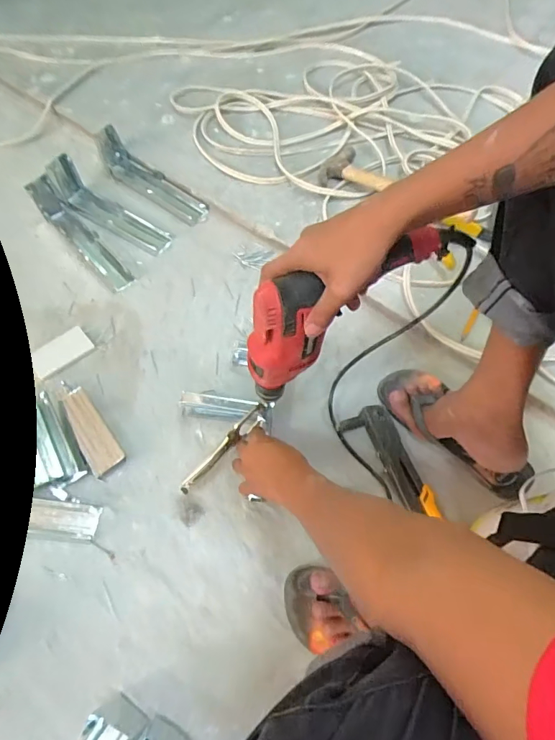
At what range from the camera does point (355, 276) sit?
14.72 inches

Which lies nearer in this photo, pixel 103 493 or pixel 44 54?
pixel 103 493

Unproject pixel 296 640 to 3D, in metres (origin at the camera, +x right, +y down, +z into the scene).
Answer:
(0.024, 0.344, 0.541)

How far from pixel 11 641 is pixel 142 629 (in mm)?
163

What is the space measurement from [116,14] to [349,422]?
122.1 centimetres

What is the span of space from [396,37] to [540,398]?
980 millimetres

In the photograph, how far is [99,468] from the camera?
0.619 m

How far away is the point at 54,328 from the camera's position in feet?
2.451

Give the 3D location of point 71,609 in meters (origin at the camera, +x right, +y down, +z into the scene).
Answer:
(-0.268, 0.312, 0.555)

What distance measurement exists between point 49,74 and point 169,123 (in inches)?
11.48

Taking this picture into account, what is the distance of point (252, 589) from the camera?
1.877 feet

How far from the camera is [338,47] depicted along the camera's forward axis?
110.2cm

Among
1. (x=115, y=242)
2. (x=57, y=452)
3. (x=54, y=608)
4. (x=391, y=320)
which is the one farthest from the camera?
(x=115, y=242)

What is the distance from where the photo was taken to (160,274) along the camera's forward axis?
30.94 inches

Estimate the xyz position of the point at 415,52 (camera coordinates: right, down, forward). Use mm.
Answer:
(340, -785, 1052)

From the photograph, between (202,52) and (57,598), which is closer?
(57,598)

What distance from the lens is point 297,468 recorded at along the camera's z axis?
47.0 cm

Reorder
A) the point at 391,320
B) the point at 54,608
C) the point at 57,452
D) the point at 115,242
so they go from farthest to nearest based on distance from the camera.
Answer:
1. the point at 115,242
2. the point at 391,320
3. the point at 57,452
4. the point at 54,608

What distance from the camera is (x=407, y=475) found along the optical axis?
0.625 m

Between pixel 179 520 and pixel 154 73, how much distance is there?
0.953 m

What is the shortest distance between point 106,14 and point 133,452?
3.827ft

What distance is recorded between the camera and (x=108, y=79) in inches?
35.51

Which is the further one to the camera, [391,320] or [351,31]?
[351,31]
